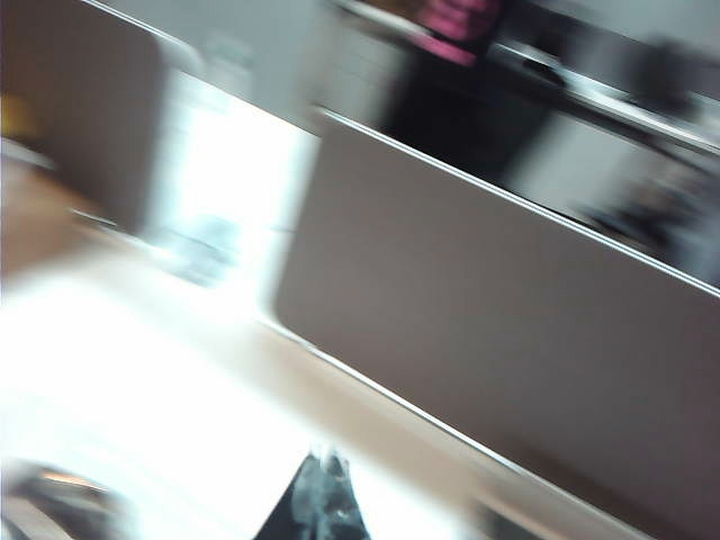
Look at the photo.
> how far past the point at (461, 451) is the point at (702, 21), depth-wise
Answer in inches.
~31.9 in
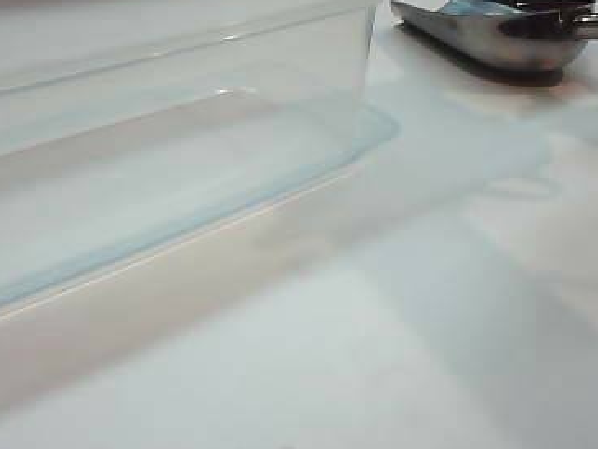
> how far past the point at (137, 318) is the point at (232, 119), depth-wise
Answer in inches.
~2.4 in
